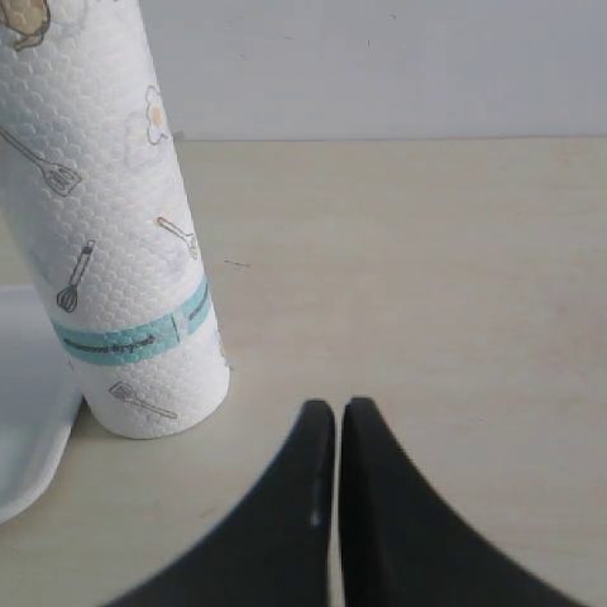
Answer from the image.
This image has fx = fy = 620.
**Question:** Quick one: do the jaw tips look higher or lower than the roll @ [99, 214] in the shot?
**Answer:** In the shot, the jaw tips appear lower than the roll @ [99, 214].

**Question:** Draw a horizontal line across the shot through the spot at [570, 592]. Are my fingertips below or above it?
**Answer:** In the shot, the fingertips are above the spot at [570, 592].

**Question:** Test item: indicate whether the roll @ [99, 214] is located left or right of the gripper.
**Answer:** From what I can see, left.

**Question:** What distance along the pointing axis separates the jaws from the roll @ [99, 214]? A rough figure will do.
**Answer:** Close to 16 cm.

